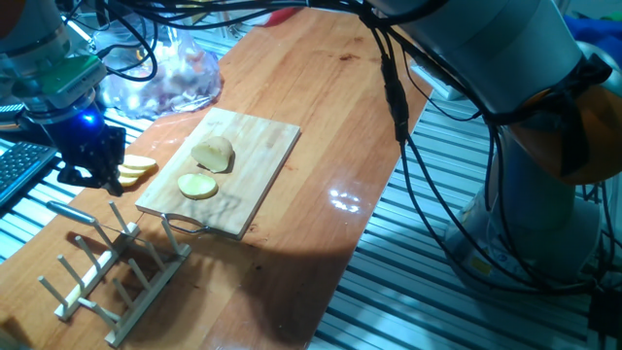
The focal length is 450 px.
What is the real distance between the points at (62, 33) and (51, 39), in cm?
1.8
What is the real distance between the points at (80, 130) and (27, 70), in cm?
10.2
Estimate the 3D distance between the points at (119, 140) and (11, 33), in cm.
23.5
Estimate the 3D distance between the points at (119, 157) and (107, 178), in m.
0.038
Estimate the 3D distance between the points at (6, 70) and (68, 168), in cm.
15.8
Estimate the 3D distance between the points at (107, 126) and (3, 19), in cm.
21.8
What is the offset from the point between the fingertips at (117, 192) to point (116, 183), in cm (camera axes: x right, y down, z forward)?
0.5, -1.6, -1.5
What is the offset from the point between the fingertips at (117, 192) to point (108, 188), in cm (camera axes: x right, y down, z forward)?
-0.2, -0.9, -2.8
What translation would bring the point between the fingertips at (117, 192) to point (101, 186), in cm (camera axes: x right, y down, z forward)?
-1.2, -1.2, -2.9
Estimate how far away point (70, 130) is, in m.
0.595
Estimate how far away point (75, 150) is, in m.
0.625
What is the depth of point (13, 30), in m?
0.485
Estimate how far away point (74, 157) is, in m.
0.626
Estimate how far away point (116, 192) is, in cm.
71.0
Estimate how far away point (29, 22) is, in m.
0.492
